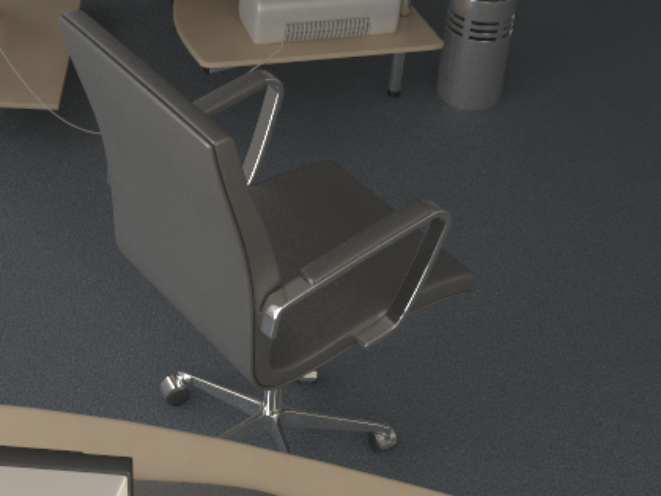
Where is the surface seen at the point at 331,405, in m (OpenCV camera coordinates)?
(0.00, 0.37, 3.26)

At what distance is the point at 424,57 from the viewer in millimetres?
4643

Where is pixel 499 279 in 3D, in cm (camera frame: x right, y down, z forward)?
(45, 8, 370)

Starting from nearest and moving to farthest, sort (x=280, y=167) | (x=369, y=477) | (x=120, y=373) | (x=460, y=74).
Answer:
(x=369, y=477) < (x=120, y=373) < (x=280, y=167) < (x=460, y=74)

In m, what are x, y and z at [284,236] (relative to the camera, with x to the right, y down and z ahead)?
(-0.09, -0.02, 2.88)

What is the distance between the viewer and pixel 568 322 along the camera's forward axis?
3.58m

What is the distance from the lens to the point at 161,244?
2.67m

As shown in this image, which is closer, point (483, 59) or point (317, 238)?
point (317, 238)

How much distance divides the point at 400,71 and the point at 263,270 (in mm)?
2061

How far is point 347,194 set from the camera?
3.00 m

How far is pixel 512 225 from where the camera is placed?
154 inches

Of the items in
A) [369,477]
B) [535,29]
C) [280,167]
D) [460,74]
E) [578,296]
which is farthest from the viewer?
[535,29]

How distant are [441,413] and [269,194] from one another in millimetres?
695

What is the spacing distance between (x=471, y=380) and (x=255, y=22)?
1256mm

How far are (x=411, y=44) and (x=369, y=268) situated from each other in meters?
1.47

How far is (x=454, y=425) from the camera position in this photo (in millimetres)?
3234

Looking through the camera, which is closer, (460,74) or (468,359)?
(468,359)

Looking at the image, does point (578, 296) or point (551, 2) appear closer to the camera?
point (578, 296)

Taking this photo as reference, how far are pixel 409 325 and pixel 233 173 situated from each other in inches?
53.1

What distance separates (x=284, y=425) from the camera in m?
3.09

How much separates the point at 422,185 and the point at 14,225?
114 cm

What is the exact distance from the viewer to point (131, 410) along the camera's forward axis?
3203mm

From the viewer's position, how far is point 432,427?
3.22m
